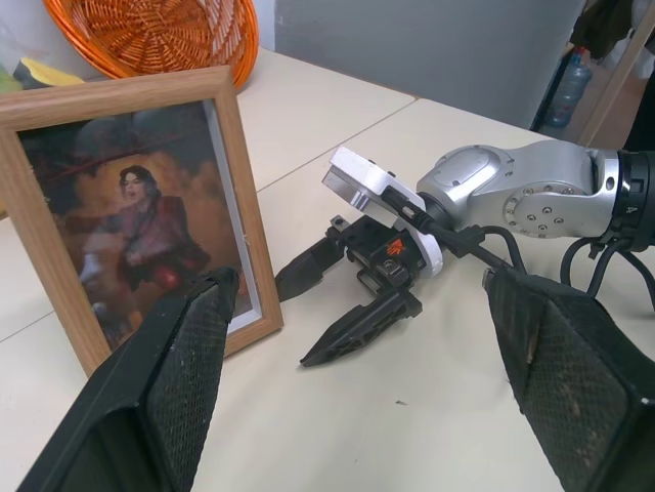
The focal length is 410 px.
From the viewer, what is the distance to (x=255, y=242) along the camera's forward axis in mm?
244

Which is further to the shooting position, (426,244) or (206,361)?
(426,244)

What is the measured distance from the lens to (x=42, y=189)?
0.17m

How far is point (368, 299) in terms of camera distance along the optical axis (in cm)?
30.2

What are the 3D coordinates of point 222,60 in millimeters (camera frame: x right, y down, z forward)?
(-161, -287, 615)

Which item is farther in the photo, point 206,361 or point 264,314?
point 264,314

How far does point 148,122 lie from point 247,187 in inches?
2.40

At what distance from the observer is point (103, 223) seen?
7.70 inches

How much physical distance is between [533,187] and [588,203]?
3.4 cm

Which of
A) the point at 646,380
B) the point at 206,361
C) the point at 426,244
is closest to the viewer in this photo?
the point at 646,380

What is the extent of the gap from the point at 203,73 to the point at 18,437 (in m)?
0.22

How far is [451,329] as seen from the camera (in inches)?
11.16

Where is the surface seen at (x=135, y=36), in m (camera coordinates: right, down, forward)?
(-0.258, -0.285, 0.536)

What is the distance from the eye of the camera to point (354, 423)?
22.8 centimetres

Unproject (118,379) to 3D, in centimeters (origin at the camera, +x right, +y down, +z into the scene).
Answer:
(-3.2, 2.0, 6.1)

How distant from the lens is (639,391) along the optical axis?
56 millimetres

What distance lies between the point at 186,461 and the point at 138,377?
0.02 meters

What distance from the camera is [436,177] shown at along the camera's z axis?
11.10 inches

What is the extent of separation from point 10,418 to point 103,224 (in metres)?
0.13

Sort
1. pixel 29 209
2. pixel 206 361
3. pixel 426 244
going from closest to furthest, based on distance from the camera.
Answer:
1. pixel 206 361
2. pixel 29 209
3. pixel 426 244

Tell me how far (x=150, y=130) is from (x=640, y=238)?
290 millimetres

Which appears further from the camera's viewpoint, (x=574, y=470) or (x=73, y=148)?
(x=73, y=148)

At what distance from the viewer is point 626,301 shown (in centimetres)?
30.9
